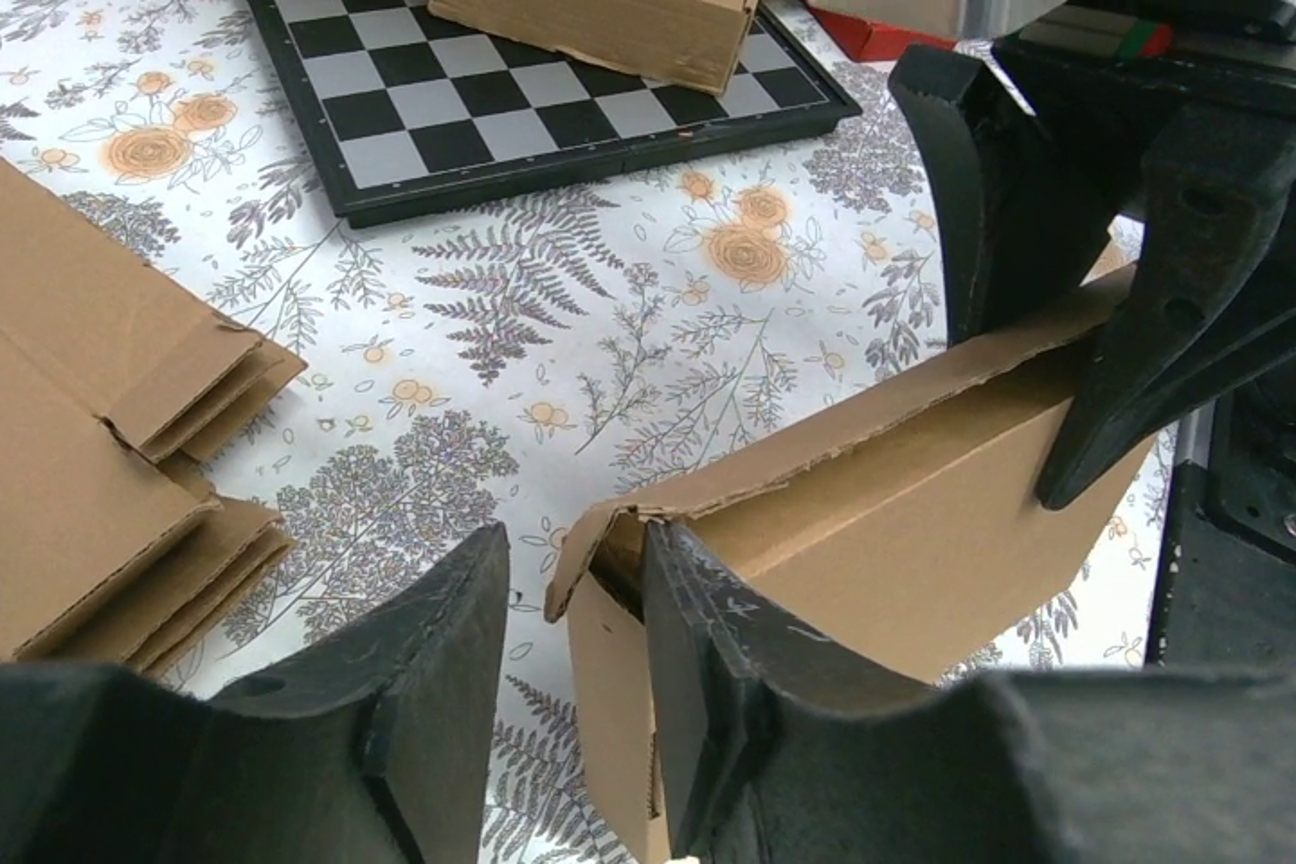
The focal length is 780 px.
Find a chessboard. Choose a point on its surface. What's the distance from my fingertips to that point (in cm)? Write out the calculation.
Where the fingertips would meet: at (571, 538), depth ≈ 14.9 cm
Chessboard: at (454, 117), depth ≈ 40.6 cm
Ahead = object depth − fingertip depth = 40.6 − 14.9 = 25.7 cm
Right of the fingertips ≈ -6.6 cm
Down from the fingertips ≈ -18.8 cm
Distance = √(ahead² + right² + down²) = √(25.7² + (-6.6)² + (-18.8)²) = 32.5 cm
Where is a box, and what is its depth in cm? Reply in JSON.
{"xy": [873, 513], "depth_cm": 17.0}
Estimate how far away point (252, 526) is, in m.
0.24
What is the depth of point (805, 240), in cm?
42.5
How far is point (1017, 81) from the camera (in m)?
0.17
